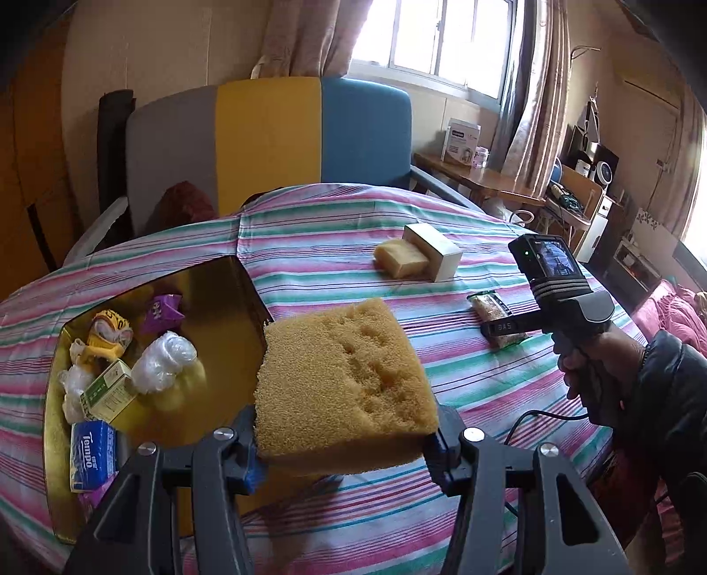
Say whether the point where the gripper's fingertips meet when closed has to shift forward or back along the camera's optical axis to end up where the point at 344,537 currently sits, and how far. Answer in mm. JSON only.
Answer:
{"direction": "forward", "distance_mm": 20}

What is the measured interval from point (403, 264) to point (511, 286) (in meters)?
0.227

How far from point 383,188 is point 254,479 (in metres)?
0.573

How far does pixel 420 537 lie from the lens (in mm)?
152

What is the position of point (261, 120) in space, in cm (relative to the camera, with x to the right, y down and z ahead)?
(-29.5, -64.4, 73.5)

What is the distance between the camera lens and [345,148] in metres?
0.870

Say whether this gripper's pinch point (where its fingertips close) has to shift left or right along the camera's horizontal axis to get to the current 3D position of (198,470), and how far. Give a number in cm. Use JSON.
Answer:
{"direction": "left", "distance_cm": 4.1}

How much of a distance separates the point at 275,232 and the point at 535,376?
46.6 cm

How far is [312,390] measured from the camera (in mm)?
93

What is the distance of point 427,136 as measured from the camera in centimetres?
119.4

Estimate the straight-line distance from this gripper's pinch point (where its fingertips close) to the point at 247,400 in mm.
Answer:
150

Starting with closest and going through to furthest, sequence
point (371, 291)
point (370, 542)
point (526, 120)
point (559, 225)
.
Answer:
point (370, 542) < point (371, 291) < point (526, 120) < point (559, 225)

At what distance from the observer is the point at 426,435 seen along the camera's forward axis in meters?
0.081

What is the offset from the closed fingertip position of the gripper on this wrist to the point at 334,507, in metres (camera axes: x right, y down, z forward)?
(-0.010, 0.119, 0.039)

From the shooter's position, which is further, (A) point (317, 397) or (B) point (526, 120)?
(B) point (526, 120)

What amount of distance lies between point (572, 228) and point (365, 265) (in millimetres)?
2000

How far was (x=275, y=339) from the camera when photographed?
0.111 metres

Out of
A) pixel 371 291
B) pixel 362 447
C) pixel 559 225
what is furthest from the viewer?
pixel 559 225

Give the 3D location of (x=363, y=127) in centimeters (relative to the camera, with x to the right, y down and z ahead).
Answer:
(5.7, -67.2, 84.6)

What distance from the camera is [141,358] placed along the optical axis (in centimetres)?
19.8

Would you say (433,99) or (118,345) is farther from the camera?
(433,99)

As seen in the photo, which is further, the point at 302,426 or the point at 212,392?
the point at 212,392

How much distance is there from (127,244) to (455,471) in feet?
1.963

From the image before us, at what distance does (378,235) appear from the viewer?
1.600 ft

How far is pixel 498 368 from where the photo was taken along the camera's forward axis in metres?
0.291

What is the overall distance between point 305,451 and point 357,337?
49 mm

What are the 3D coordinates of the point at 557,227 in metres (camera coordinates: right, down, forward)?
(1.531, -0.593, 1.477)
